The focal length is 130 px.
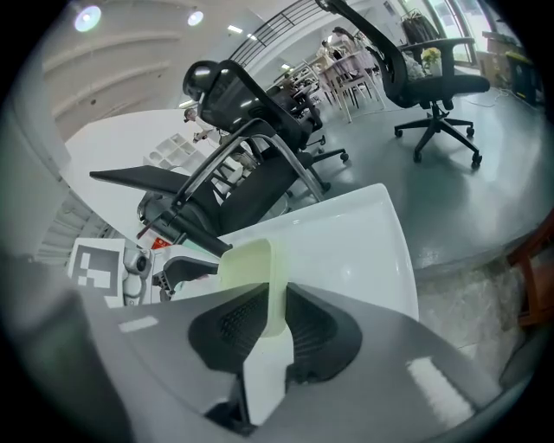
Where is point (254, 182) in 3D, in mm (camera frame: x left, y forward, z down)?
(120, 619, -177)

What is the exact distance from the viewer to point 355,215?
168 millimetres

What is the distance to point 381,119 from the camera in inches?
37.60

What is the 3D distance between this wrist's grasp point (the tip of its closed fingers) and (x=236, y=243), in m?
0.231

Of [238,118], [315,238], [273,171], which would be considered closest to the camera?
[315,238]

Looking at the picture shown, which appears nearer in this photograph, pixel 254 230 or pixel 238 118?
pixel 254 230

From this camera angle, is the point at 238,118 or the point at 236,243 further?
the point at 238,118

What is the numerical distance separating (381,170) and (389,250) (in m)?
0.847

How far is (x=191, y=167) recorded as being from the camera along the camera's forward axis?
7.601 ft

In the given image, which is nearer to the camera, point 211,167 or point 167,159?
point 211,167

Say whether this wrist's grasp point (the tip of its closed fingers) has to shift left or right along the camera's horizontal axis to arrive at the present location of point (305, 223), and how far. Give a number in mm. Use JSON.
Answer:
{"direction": "right", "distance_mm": 52}

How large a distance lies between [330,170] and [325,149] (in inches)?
17.05

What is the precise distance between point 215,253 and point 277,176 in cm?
34.1

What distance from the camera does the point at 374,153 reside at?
2.602ft

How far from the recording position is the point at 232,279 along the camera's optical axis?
150 mm

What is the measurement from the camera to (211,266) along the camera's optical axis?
172 mm

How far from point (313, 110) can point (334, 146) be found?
0.616 metres

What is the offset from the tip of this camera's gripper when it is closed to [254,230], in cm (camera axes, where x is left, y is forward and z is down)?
(5.0, 18.3, -2.5)

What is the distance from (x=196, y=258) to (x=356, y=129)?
1.708 m

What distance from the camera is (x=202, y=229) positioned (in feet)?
0.895

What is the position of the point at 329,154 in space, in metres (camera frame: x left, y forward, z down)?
(-0.420, 0.995, -0.539)

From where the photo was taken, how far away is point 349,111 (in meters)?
1.546

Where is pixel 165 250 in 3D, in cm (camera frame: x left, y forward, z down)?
(15.5, 14.3, 4.4)

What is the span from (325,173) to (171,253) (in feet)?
3.640

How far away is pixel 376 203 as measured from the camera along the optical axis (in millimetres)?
153

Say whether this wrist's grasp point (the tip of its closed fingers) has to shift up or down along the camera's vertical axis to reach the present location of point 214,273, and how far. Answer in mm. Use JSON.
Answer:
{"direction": "down", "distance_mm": 32}

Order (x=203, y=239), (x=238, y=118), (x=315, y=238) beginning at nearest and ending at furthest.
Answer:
(x=315, y=238), (x=203, y=239), (x=238, y=118)
